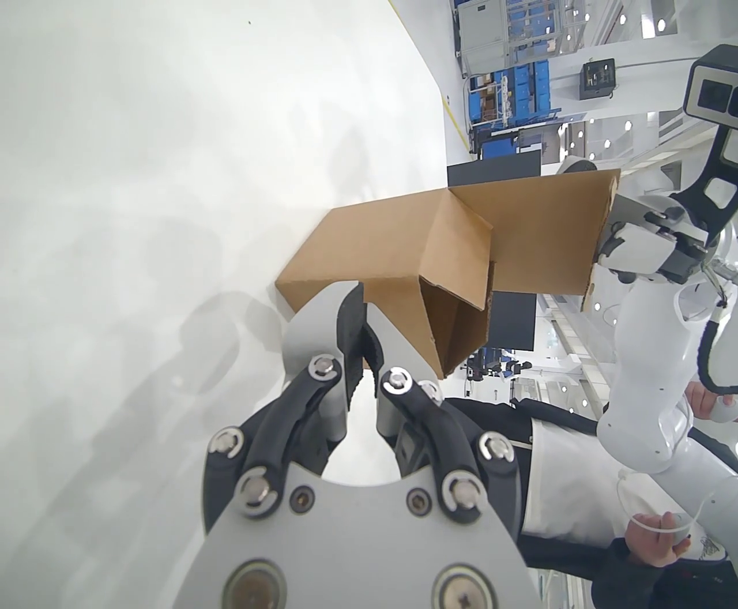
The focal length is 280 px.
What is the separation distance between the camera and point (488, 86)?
5.172 m

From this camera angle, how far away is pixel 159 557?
0.099 metres

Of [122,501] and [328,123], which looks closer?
[122,501]

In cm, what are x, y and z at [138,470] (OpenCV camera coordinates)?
(-8.1, 5.9, 9.5)

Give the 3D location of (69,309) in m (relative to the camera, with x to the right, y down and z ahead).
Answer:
(-0.090, 0.001, 0.080)

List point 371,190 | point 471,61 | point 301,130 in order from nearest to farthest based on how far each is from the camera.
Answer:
point 301,130 < point 371,190 < point 471,61

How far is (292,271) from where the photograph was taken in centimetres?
15.9

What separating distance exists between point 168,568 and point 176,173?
0.161 m

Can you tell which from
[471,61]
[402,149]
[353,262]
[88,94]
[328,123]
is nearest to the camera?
[88,94]

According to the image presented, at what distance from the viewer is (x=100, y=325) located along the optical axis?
0.285ft

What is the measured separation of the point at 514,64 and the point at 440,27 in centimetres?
233.6

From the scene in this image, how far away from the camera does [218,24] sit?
0.119 m

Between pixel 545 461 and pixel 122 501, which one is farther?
pixel 545 461

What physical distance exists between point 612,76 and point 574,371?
5812mm

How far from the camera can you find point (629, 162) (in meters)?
5.129

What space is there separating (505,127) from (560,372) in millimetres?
5149

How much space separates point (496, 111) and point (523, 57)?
0.943 metres

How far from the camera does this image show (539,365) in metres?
5.977

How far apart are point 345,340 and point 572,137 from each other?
313.42 inches

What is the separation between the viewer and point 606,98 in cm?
493.7

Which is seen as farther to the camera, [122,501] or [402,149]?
[402,149]

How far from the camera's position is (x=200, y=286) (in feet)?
0.389

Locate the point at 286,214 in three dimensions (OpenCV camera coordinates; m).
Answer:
(-0.044, -0.056, 0.165)
